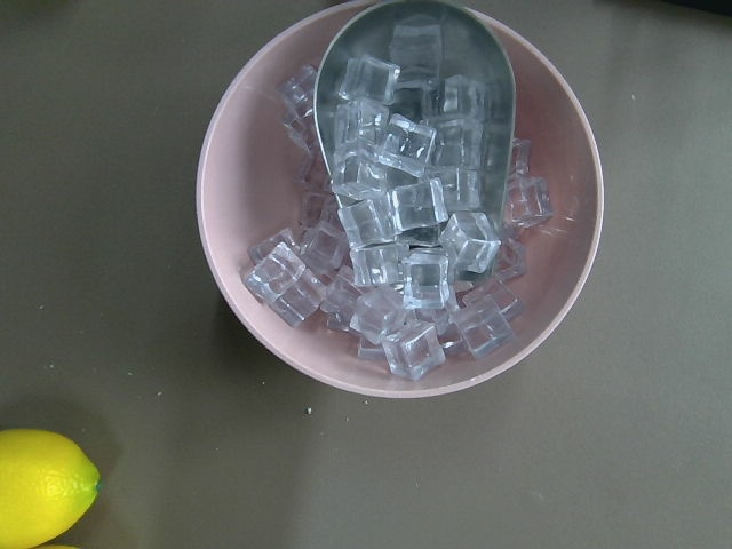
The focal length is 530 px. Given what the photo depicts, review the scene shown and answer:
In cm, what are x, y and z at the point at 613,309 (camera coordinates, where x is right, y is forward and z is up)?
(16.4, 35.3, -2.4)

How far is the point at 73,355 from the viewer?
348 mm

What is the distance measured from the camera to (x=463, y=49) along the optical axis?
0.260 metres

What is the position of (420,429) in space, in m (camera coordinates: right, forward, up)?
(0.035, 0.346, -0.103)

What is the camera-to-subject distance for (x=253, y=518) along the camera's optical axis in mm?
341

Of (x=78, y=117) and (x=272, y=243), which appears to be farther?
(x=78, y=117)

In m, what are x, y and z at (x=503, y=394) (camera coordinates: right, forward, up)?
(0.090, 0.348, -0.080)

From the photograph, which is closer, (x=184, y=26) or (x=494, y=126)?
(x=494, y=126)

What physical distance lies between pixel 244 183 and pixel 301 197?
0.051 m

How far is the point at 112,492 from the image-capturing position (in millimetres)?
341

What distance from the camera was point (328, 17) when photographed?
0.876 ft

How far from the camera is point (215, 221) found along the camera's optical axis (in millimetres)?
268

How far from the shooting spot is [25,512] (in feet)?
0.946

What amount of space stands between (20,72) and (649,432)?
1.607 feet

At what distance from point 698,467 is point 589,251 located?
0.639 feet

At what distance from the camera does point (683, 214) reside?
35.8 cm

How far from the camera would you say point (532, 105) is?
286mm

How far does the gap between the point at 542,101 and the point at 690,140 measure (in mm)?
154

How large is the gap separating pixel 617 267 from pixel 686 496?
0.512 ft

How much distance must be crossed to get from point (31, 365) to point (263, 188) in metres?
0.197

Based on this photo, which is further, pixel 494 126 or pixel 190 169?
pixel 190 169

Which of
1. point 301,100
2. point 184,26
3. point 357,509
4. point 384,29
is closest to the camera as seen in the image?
point 384,29

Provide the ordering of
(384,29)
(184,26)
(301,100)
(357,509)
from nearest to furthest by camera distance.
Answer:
(384,29) < (301,100) < (357,509) < (184,26)
